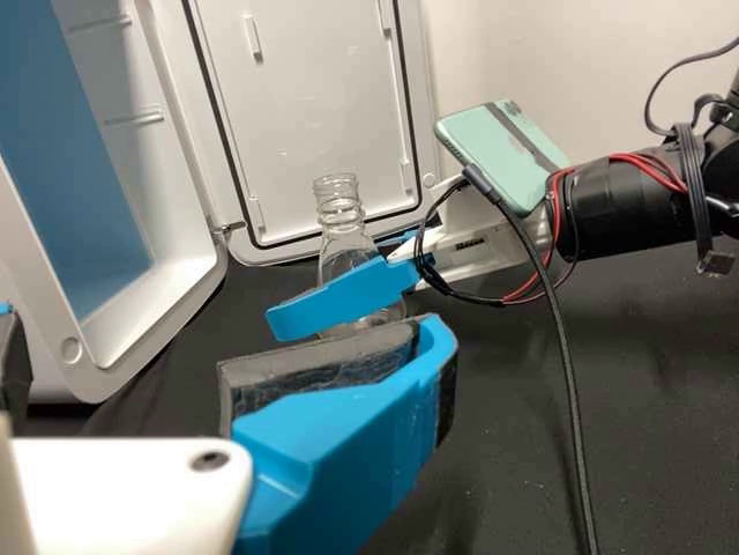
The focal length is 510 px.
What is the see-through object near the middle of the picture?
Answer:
It is a clear, empty-looking bottle without a cap.
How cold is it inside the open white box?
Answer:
I can't tell from the photo.
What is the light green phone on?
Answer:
The phone is on top of the robot arm on the right, near its gripper.
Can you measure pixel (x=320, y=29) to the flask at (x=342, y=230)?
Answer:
around 26.8 cm
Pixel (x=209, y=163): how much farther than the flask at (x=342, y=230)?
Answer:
around 16.0 cm
